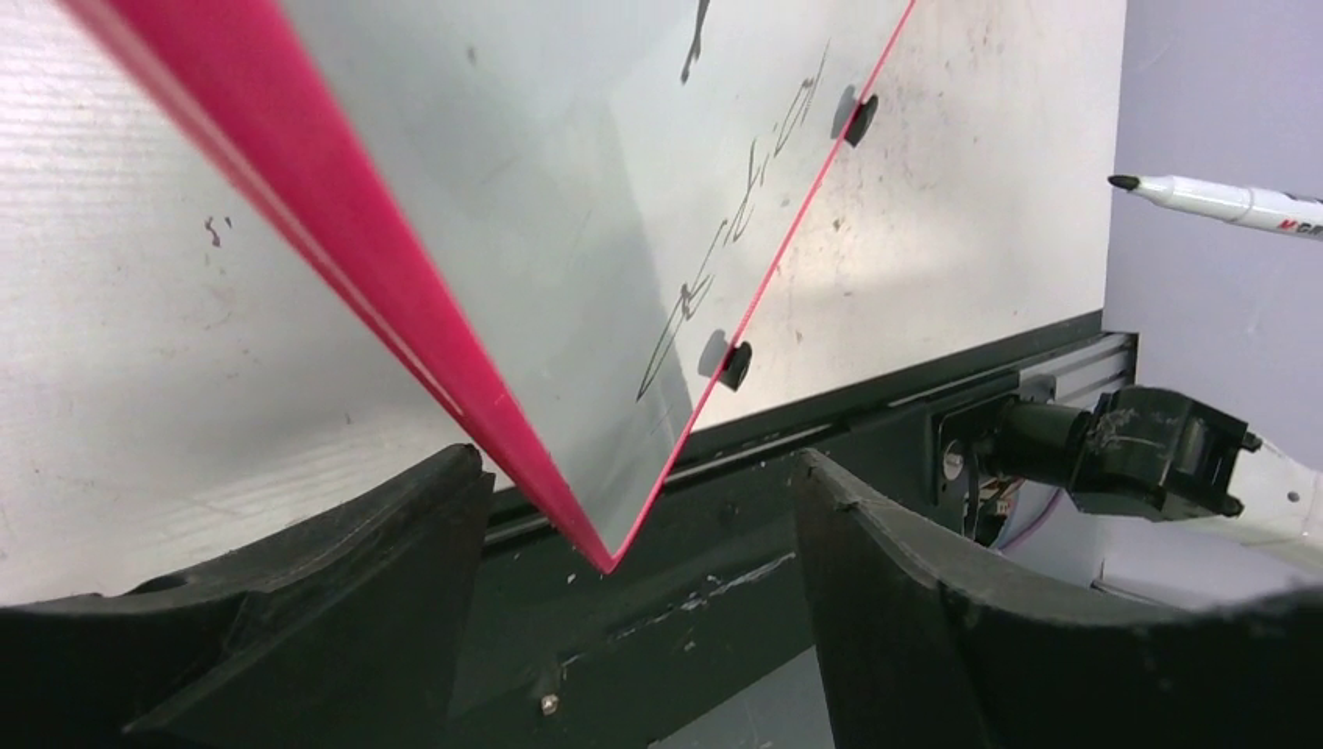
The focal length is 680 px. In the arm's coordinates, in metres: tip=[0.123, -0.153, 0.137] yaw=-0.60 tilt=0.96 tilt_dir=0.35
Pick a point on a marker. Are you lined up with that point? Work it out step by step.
Marker: at (1275, 211)
Where the gripper would land, going straight down: (419, 386)
Offset right in the image ≈ 0.146 m
Offset up in the image ≈ 0.058 m
Image right, in the arm's axes = (cos(yaw), sin(yaw)) = (cos(-0.60), sin(-0.60)) = (0.825, -0.565)
Image up, in the arm's axes = (-sin(yaw), cos(yaw)) = (0.565, 0.825)
Move = offset right · image right + offset up · image up = 0.146 · (0.825, -0.565) + 0.058 · (0.565, 0.825) = (0.153, -0.035) m
Target = tip + move = (0.123, -0.153) + (0.153, -0.035) = (0.276, -0.188) m
Length of the move = √(0.153² + (-0.035)²) = 0.157 m
Lined up (within 0.02 m)? 0.157 ≥ 0.02, so no
